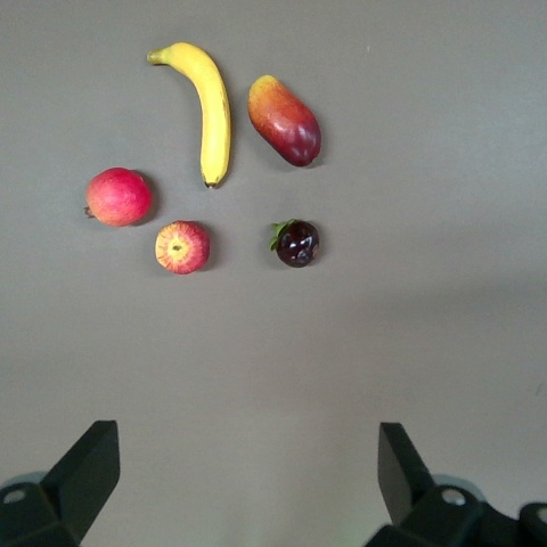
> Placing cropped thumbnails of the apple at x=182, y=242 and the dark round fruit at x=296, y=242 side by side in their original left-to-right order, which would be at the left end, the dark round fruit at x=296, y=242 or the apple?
the apple
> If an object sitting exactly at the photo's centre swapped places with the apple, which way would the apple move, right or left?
right
